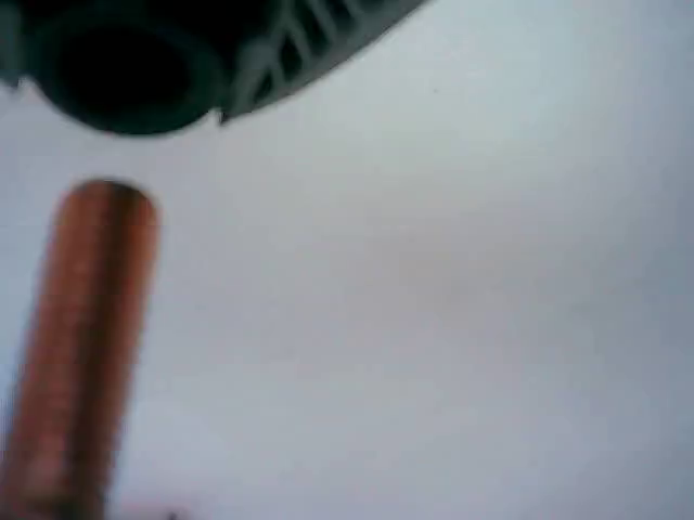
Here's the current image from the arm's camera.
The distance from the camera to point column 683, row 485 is 0.196 m.
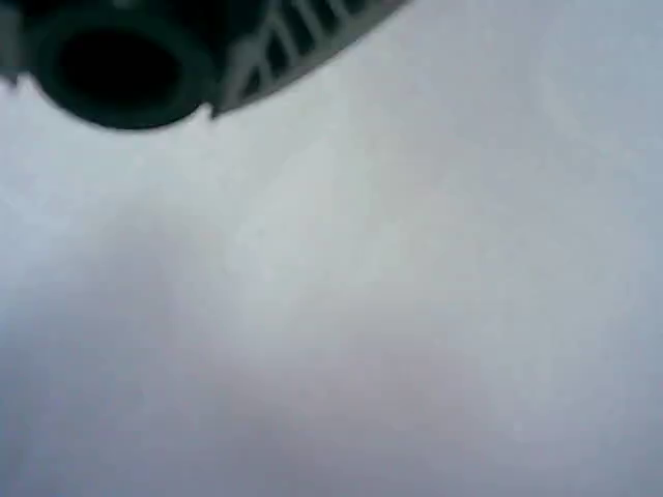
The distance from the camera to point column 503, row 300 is 0.186 m.
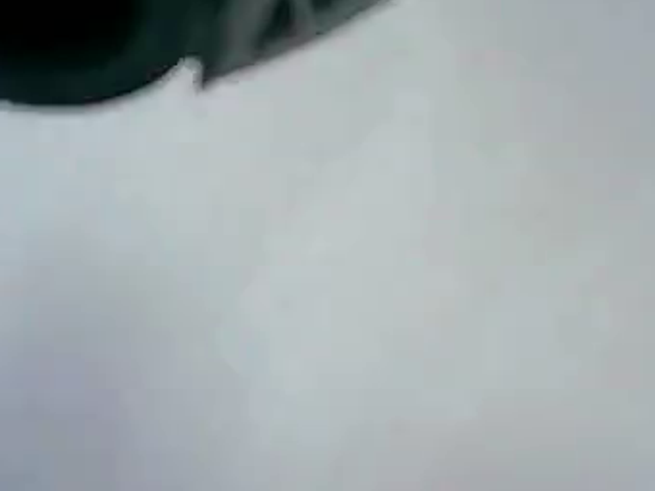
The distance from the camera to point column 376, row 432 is 0.189 m.
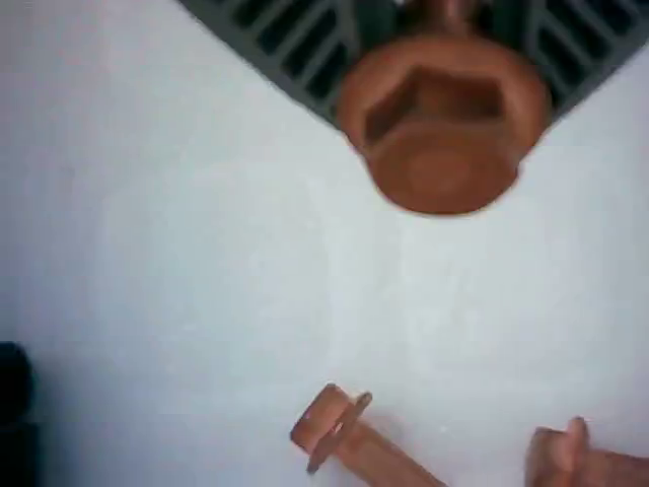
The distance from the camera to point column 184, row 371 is 0.249 m.
